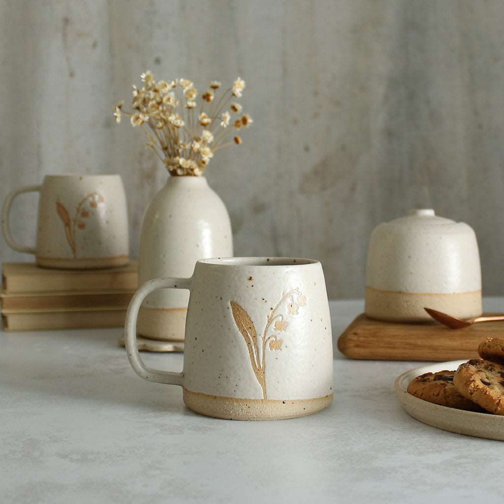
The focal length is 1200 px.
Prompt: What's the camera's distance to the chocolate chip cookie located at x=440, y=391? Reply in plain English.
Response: The chocolate chip cookie located at x=440, y=391 is at a depth of 78.5 centimeters.

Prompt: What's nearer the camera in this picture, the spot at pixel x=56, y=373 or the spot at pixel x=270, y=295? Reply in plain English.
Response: Checking the spot at pixel x=56, y=373 against the spot at pixel x=270, y=295, the one with less depth is the spot at pixel x=270, y=295.

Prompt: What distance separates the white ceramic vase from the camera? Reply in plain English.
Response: The camera is separated from the white ceramic vase by 100.0 centimeters.

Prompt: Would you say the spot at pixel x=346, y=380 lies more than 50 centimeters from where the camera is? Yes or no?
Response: yes

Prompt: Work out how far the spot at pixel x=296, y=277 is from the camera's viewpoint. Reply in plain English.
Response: From the look of it, the spot at pixel x=296, y=277 is 79.5 centimeters from the camera.

